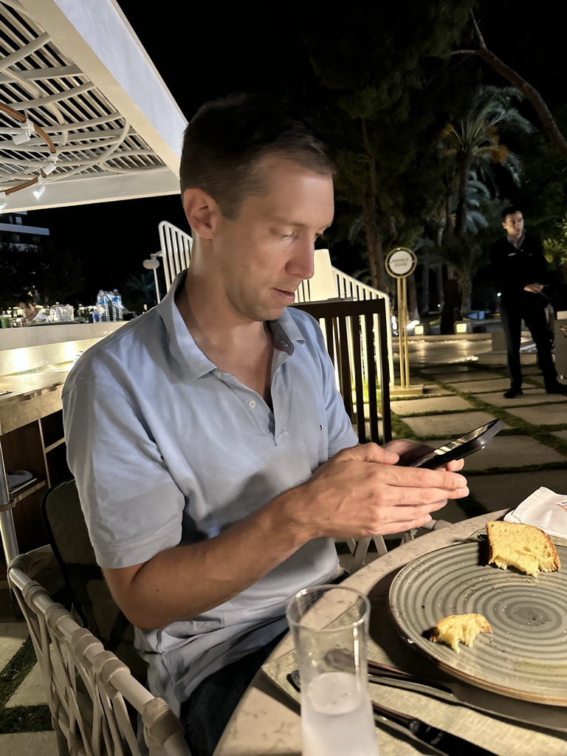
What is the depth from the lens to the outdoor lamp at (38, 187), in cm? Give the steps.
Edges: (44, 178), (36, 199)
Physical size across the line of sight ≈ 25.2 cm
Size in the image = √((44 - 36)² + (199 - 178)²) = 22 px
Focal length ≈ 540 px
Depth = focal length · physical size / size in the image = 540 · 25.2 / 22 = 618.5 cm
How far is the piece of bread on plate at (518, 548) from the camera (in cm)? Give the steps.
Edges: (488, 540), (559, 557)
Physical size across the line of sight ≈ 12.3 cm
Size in the image = √((559 - 488)² + (557 - 540)²) = 73 px
Depth = focal length · physical size / size in the image = 540 · 12.3 / 73 = 91.0 cm
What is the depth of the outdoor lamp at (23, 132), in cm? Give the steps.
Edges: (33, 123), (14, 143)
Physical size across the line of sight ≈ 20.6 cm
Size in the image = √((33 - 14)² + (143 - 123)²) = 28 px
Depth = focal length · physical size / size in the image = 540 · 20.6 / 28 = 397.3 cm
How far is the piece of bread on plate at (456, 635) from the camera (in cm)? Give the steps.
Edges: (430, 641), (485, 618)
Physical size across the line of sight ≈ 7.9 cm
Size in the image = √((485 - 430)² + (641 - 618)²) = 60 px
Depth = focal length · physical size / size in the image = 540 · 7.9 / 60 = 71.1 cm
